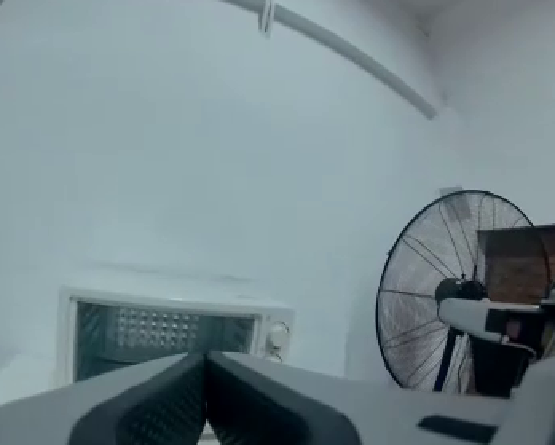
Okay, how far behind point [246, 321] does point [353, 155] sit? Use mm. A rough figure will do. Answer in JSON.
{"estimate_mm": 578}

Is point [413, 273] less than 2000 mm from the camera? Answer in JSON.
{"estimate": true}

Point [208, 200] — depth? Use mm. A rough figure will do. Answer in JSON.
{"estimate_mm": 653}

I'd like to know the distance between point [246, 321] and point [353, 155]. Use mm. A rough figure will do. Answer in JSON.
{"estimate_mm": 818}

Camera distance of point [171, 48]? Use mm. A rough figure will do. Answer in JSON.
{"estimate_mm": 636}

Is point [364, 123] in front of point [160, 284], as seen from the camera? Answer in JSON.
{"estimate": false}

